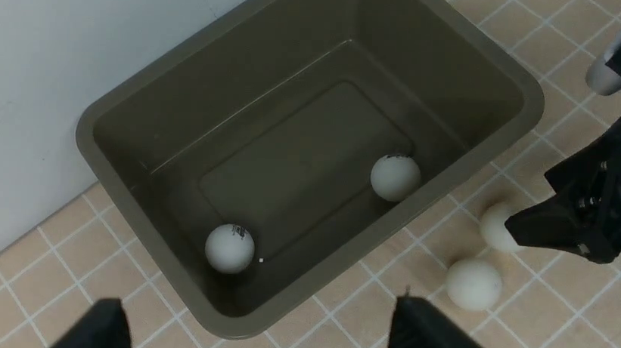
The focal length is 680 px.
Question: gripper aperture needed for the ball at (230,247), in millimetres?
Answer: About 39 mm

